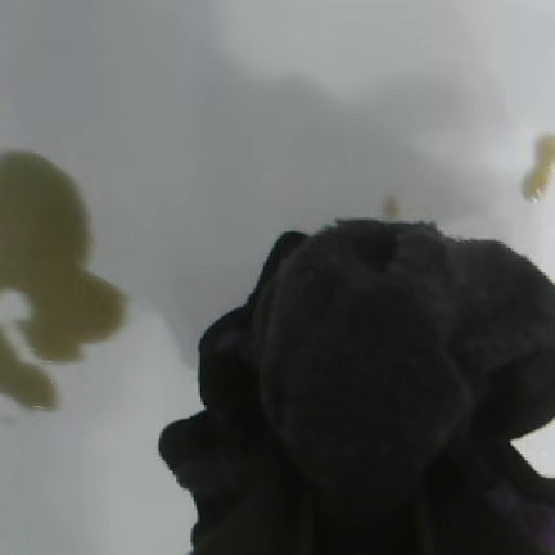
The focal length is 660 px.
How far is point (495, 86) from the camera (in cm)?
16.6
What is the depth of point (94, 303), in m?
0.20
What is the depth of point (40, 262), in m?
0.20
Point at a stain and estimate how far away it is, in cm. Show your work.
Position in the image: (23, 274)
Endpoints: (38, 407), (43, 157)
Apparent span = sqrt((43 - 38)**2 + (407 - 157)**2) = 250 px
Real span ~ 7.8 cm
Distance = focal length * real span / apparent span = 660 * 7.8 / 250 = 20.6 cm
